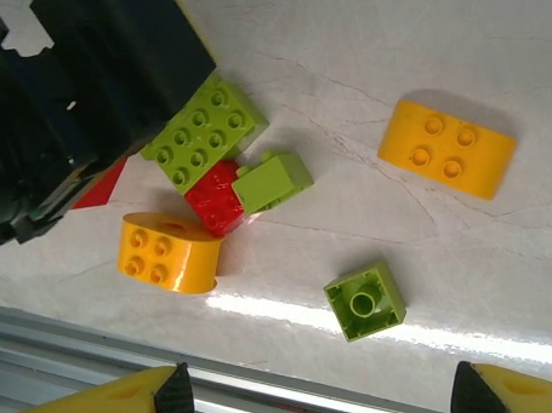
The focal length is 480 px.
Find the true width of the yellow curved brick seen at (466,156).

I'd put it at 31 mm.

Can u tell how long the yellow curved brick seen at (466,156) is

close to 61 mm

